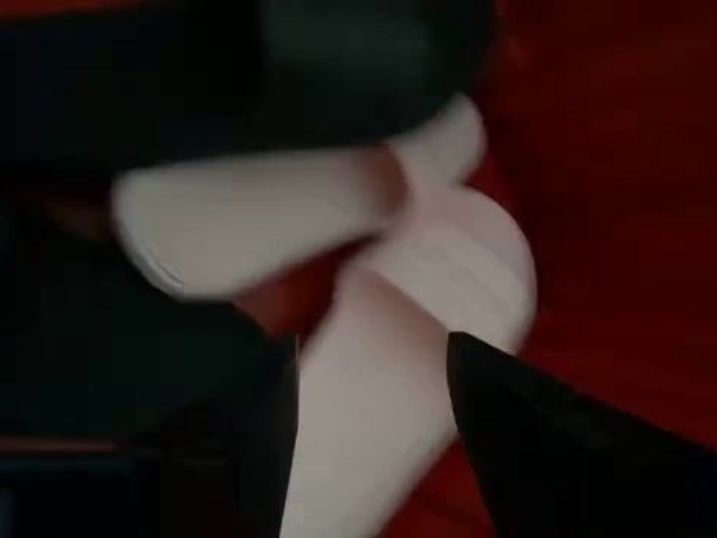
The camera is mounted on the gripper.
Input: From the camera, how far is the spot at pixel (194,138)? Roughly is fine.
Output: 19 cm, roughly.
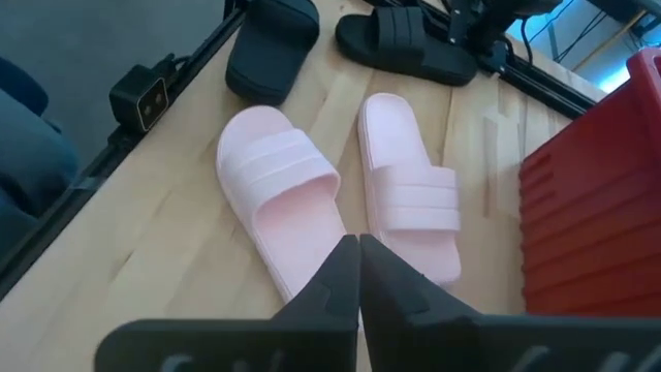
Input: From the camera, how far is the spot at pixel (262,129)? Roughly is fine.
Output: 34 cm, roughly.
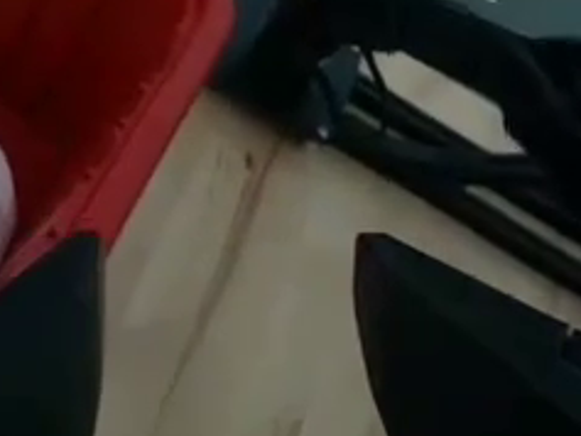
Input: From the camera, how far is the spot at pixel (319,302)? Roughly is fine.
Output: 61 cm, roughly.
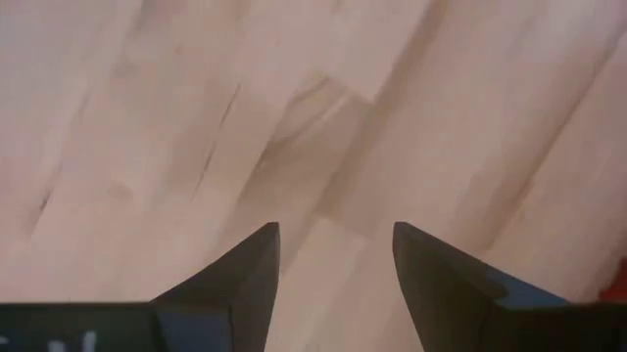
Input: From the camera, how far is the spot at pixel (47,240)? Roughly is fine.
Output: 18 cm, roughly.
